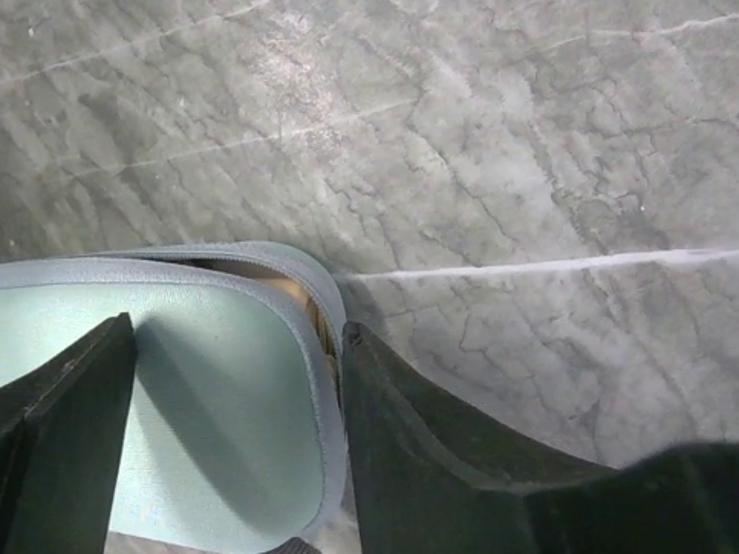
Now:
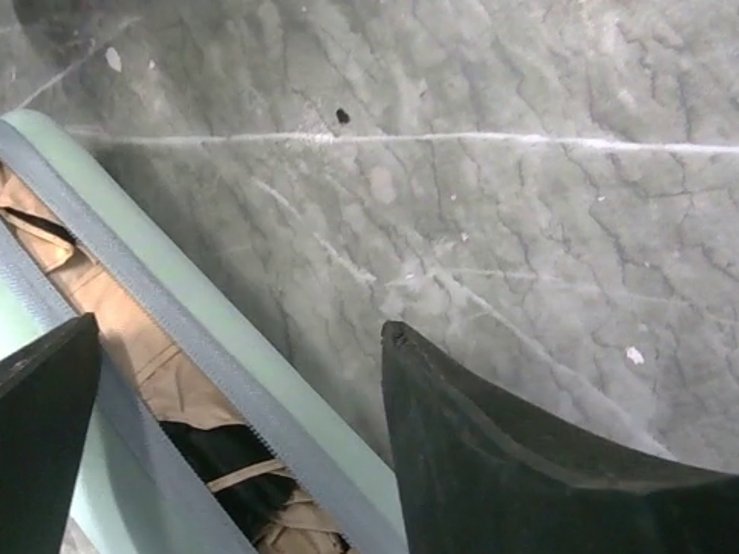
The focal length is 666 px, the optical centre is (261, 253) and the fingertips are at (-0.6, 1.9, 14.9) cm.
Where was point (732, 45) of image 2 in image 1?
[408, 188]
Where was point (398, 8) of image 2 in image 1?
[170, 181]
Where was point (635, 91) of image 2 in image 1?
[351, 232]
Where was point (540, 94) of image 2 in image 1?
[286, 240]
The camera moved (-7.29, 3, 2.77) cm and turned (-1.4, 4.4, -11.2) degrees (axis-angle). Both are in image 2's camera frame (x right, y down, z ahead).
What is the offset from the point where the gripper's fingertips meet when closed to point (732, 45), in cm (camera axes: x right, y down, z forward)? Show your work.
Same point in image 1: (408, 188)
Lens distortion: small
Without the rotation = (408, 188) rotated by (1.4, -4.4, 11.2) degrees = (367, 197)
Parallax in x = 367 - 732 = -365 px
Pixels from centre = 367 - 261 = 106 px
Depth = (focal length * move right - pixels from centre * move ahead) / parallax = (666 * (-7.29) - 106 * 2.77) / (-365) = (-4855.14 - 293.62) / (-365) = -5148.76 / (-365) = 14.1 cm
Right of the camera: about 10.1 cm
Down from the camera: about -4.5 cm
From the fingertips = (right, down, depth) - fingertips = (10.1, -4.5, 14.1) - (-0.6, 1.9, 14.9) = (10.7, -6.4, -0.8) cm
Between the fingers? no
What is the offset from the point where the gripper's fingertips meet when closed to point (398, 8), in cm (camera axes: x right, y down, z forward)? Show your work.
Same point in image 1: (170, 181)
Lens distortion: small
Without the rotation = (170, 181) rotated by (1.4, -4.4, 11.2) degrees = (135, 142)
Parallax in x = 135 - 398 = -263 px
Pixels from centre = 135 - 261 = -126 px
Depth = (focal length * move right - pixels from centre * move ahead) / parallax = (666 * (-7.29) - (-126) * 2.77) / (-263) = (-4855.14 - (-349.02)) / (-263) = -4506.12 / (-263) = 17.1 cm
Right of the camera = (x - centre x) * depth / focal length = (398 - 261) * 17.1 / 666 = 3.5 cm
Down from the camera = (y - centre y) * depth / focal length = (8 - 253) * 17.1 / 666 = -6.3 cm
From the fingertips = (right, down, depth) - fingertips = (3.5, -6.3, 17.1) - (-0.6, 1.9, 14.9) = (4.1, -8.2, 2.2) cm
Between the fingers? no
